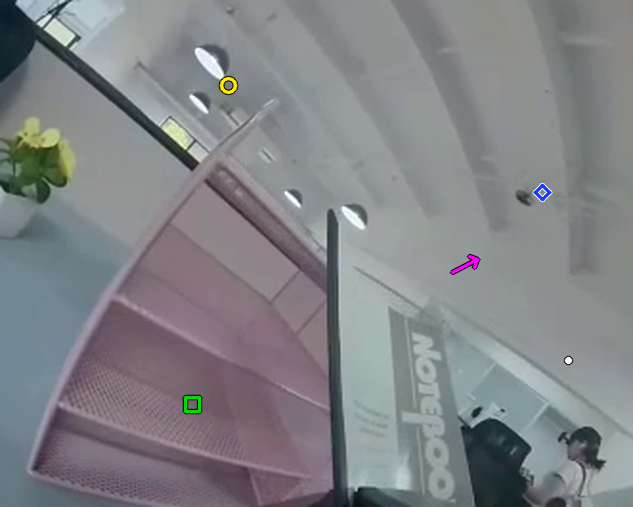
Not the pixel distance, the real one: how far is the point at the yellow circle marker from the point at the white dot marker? 6.64 meters
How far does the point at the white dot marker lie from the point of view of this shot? 2.36 meters
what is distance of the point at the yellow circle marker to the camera 5.17 meters
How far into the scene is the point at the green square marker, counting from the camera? 0.20 meters
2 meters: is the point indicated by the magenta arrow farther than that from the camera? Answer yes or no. yes
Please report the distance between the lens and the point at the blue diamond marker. 2.80 meters
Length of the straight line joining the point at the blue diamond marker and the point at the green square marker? 3.79 meters
